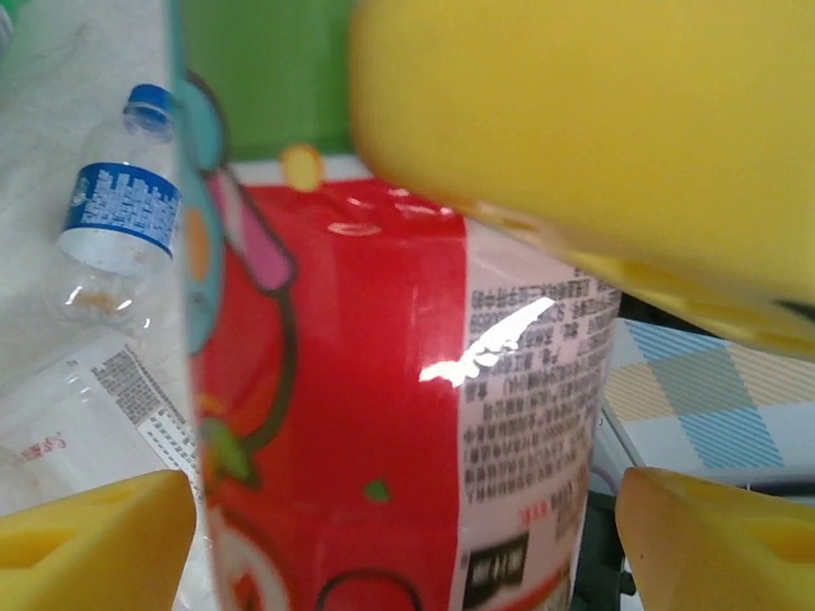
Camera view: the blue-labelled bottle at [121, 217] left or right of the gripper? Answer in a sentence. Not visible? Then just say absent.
The lateral correction needed for the blue-labelled bottle at [121, 217] is to the left.
